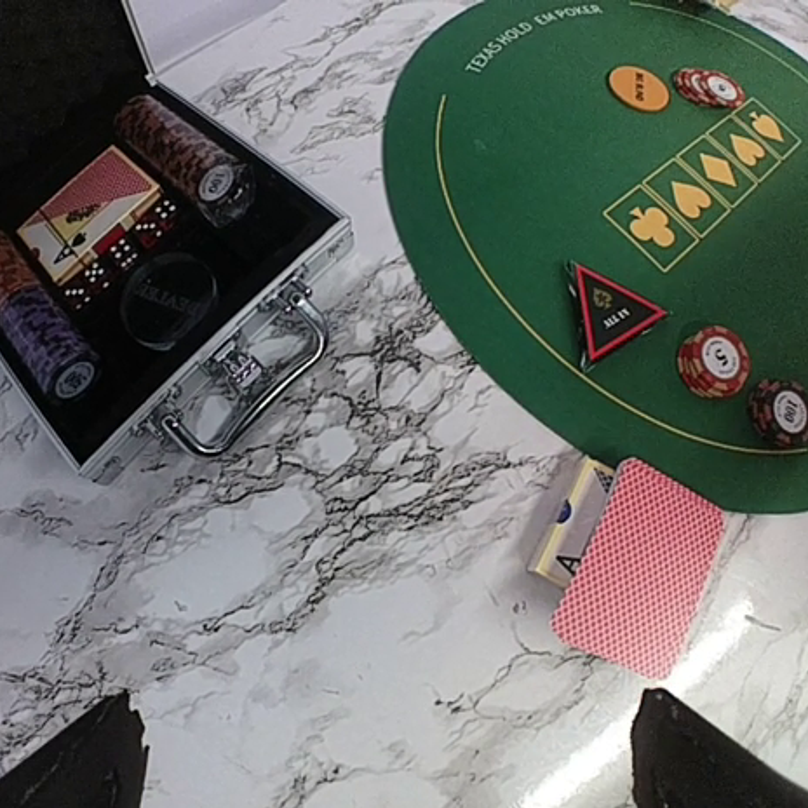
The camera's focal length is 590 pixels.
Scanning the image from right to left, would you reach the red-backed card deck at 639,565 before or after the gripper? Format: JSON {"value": "before"}
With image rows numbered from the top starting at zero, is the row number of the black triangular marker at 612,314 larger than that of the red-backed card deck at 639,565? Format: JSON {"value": "no"}
